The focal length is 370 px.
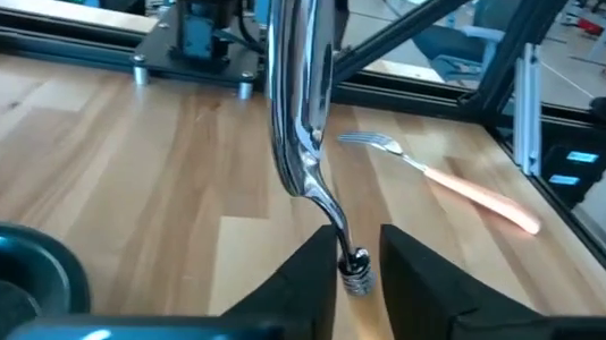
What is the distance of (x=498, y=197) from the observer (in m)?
0.321

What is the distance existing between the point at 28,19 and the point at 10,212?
0.285 meters

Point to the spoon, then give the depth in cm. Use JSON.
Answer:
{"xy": [303, 108], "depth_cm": 8.7}

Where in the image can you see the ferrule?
[356, 275]

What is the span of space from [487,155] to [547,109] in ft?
0.652

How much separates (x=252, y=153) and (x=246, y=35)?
0.179m

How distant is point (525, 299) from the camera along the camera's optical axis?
246 mm

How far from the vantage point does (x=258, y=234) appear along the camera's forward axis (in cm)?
25.5

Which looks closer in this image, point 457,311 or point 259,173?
point 457,311

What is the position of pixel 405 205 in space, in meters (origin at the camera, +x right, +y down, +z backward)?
(0.087, 0.030, -0.307)

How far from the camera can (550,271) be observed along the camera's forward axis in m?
0.274

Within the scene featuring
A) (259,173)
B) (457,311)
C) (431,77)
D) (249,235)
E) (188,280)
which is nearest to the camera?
(457,311)

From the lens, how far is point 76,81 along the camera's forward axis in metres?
0.372

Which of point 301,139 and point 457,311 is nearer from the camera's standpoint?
point 457,311

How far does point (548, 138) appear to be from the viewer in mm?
485

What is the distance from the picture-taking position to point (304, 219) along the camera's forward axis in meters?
0.274

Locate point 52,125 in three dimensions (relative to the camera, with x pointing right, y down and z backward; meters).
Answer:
(-0.202, -0.036, -0.311)

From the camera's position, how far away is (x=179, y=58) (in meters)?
0.404

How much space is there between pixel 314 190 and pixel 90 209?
209 mm
